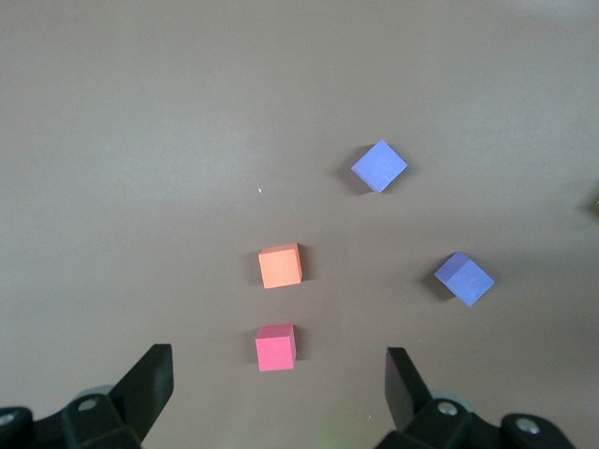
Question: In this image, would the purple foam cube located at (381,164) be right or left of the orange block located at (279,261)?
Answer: right

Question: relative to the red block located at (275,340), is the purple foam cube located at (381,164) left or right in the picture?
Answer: right

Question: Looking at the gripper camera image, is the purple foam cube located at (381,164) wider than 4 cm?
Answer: yes

